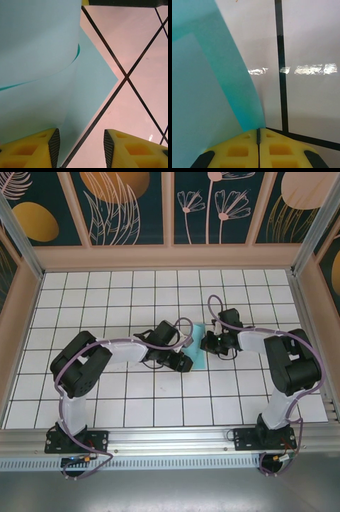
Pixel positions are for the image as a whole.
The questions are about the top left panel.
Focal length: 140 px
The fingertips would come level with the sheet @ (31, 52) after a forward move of 0.014 metres.
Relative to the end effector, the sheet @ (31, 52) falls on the left.
